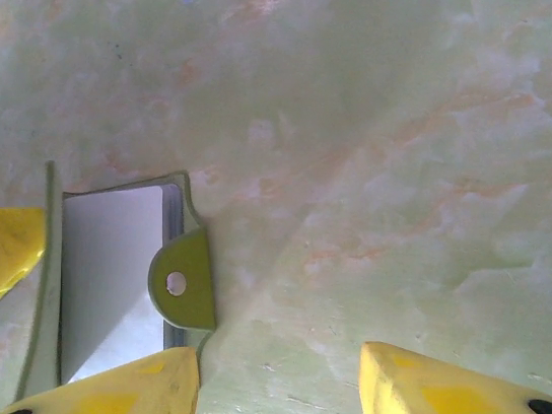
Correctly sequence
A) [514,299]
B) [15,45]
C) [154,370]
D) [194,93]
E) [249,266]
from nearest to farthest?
[154,370] < [514,299] < [249,266] < [194,93] < [15,45]

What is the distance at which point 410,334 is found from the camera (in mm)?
150

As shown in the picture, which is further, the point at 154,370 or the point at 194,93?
the point at 194,93

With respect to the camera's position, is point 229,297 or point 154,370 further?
point 229,297

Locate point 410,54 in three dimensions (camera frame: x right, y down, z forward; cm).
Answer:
(5.5, -6.2, 16.1)

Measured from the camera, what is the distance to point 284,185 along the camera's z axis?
17.6 centimetres

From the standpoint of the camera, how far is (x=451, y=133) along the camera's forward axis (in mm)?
152

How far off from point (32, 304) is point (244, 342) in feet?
0.463

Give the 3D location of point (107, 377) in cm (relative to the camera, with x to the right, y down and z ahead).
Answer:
(-3.2, 3.3, 7.5)

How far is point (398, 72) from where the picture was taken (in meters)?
0.162

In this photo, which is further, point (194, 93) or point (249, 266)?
point (194, 93)

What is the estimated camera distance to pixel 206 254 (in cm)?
18.1

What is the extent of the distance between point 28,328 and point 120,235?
0.316ft

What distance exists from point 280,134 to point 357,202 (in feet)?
0.155

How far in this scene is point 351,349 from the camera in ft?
0.516

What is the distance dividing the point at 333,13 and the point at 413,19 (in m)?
0.035

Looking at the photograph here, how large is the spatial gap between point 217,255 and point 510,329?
12.1 cm

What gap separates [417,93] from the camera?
0.158 m

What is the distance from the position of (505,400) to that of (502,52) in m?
0.131

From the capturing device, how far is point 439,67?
0.511 ft

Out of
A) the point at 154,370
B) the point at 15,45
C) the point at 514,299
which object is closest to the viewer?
the point at 154,370

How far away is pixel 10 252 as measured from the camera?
159 mm

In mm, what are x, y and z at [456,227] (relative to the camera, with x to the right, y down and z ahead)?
(67, 8, 148)
